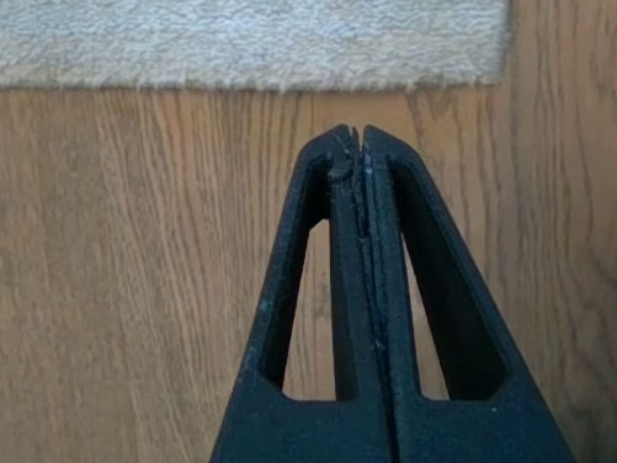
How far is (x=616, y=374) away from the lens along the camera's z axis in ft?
1.77

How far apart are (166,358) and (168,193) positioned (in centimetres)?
12.3

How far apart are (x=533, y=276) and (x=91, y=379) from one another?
0.31 meters

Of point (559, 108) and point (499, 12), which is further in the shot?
point (559, 108)

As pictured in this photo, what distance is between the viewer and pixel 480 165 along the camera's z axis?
0.47m

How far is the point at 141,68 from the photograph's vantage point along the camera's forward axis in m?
0.43

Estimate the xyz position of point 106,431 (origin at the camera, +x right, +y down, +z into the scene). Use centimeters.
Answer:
(-14.6, 14.4, 57.3)

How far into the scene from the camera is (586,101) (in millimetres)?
456

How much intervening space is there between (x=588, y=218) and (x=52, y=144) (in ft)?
1.08

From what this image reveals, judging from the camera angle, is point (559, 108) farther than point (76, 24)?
Yes

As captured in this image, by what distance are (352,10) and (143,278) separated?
0.724ft

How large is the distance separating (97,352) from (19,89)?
18.8 cm

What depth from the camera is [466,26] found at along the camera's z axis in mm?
419

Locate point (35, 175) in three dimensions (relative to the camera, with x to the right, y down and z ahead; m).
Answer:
(-0.168, -0.034, 0.481)

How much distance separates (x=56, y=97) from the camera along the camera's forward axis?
0.46m

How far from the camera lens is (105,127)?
1.529 feet

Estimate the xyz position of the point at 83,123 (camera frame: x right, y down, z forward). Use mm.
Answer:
(-134, -64, 465)

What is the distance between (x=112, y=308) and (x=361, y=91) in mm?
218

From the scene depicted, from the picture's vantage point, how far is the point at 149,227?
497 mm

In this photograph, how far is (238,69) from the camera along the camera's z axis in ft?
1.41
